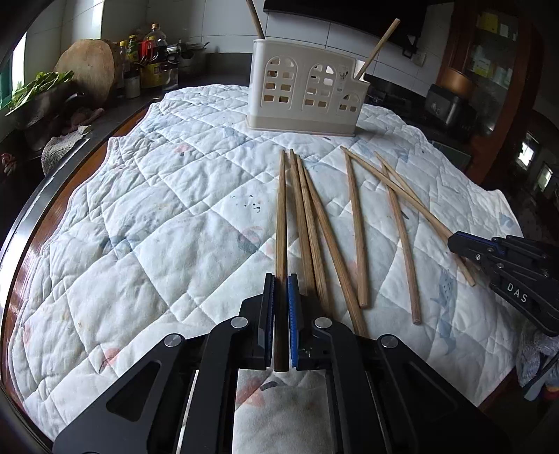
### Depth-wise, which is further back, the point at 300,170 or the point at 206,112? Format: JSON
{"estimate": "point at 206,112"}

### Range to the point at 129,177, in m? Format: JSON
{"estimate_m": 0.204}

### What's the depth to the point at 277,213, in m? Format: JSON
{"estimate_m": 0.186}

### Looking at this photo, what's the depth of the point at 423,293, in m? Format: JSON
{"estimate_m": 0.148}

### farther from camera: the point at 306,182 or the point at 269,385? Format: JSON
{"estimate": "point at 306,182"}

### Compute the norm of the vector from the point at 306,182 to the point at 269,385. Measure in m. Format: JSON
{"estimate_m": 0.187}

